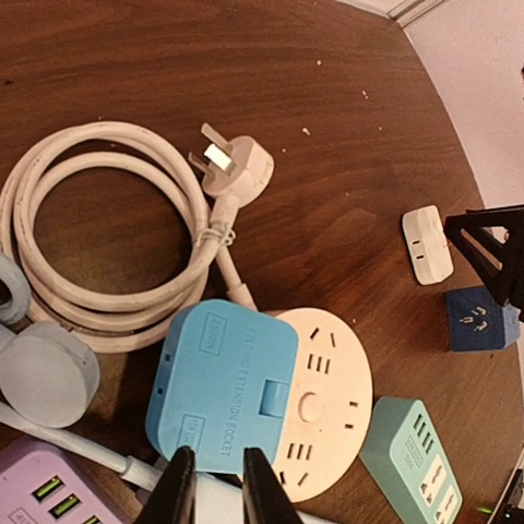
Which way in the image should the blue adapter be dragged so it ends up nearer the round socket, right or left?
right
Moving the blue adapter only sideways to close the gap with the round socket, does it go right or left?
right
